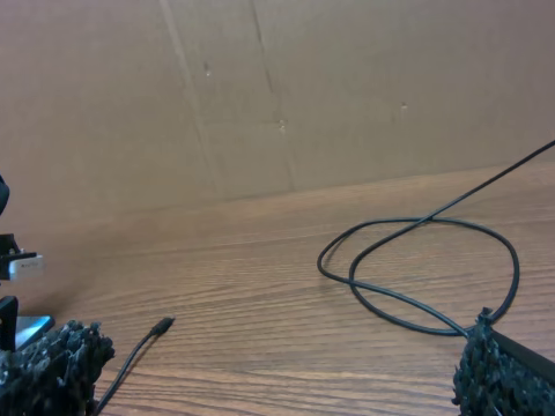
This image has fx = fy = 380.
Between the point at <328, 239> and the point at <157, 29>, the one lying at greater depth is the point at <157, 29>.
The cardboard wall seen at <288, 93> has a depth from the camera of 59 centimeters.
The straight-line distance between the cardboard wall seen at <288, 93> and the point at <175, 353> is 41 centimeters.
distance from the point at <157, 29> to the point at <328, 239> is roughly 43 centimeters
A straight line from the point at <553, 380> to the point at <243, 79> would be 59 centimeters long.
The range offset of the point at <96, 139> beyond the point at <357, 96> is 15 centimeters.
